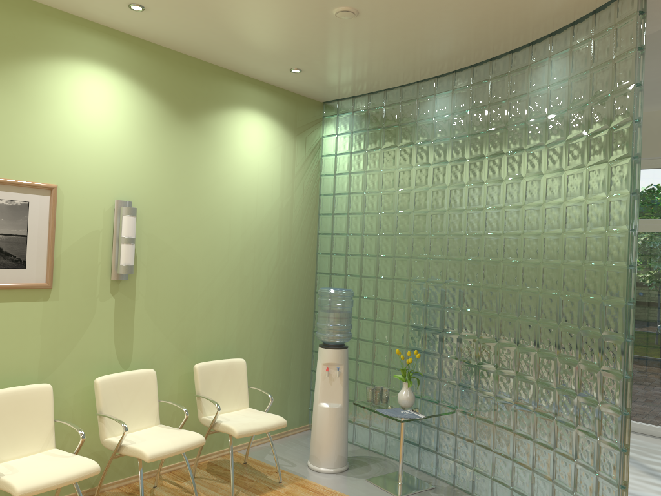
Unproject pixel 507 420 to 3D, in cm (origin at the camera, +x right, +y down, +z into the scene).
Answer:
(127, 124, 410)

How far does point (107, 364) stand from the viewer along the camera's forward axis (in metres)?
4.16

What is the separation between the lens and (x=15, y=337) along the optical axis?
145 inches

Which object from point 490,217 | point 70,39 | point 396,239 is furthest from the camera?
point 396,239

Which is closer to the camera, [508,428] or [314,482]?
[508,428]

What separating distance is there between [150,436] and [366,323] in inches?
87.5

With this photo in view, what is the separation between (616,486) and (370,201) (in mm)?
3109

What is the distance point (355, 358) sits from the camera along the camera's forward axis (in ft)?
17.9

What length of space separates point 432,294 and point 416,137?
1379mm

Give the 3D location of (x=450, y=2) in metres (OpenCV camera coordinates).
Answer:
(0.73, -1.49, 3.47)

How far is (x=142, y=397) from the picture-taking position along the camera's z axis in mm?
4175

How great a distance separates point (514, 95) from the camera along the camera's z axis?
4180 millimetres

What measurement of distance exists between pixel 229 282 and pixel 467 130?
93.6 inches

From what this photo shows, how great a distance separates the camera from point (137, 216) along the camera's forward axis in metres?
4.32

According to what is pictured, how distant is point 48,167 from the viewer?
3806 mm

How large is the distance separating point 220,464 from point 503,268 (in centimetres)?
281

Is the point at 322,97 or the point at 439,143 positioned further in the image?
the point at 322,97

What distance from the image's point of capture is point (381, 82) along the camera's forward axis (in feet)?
16.8

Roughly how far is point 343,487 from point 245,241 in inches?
86.9

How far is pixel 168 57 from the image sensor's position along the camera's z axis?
4.48m

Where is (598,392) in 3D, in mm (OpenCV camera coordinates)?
(1549, 835, 3314)

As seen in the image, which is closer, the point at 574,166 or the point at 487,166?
the point at 574,166

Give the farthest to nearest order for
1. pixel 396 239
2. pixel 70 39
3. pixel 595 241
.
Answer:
1. pixel 396 239
2. pixel 70 39
3. pixel 595 241
